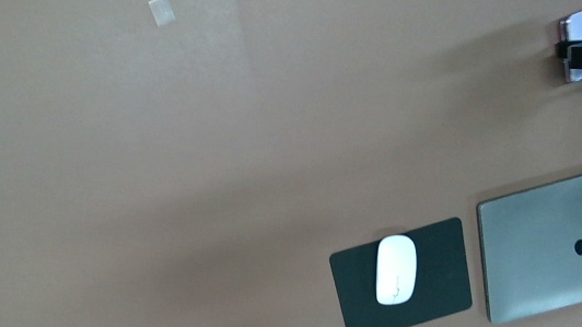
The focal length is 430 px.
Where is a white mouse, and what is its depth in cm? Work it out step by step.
Pixel: (397, 248)
Opposite edges: (376, 270), (416, 270)
Size in pixels = 416 - 376 = 40 px
Real size ~ 6.0 cm
Depth = focal length * real size / size in pixels = 430 * 6.0 / 40 = 64.5 cm
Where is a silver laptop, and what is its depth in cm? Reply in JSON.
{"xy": [534, 230], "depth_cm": 64.2}
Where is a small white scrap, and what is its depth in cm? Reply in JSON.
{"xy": [162, 9], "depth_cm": 52.6}
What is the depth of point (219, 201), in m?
0.606
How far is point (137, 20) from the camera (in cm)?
52.8
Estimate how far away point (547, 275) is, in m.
0.668
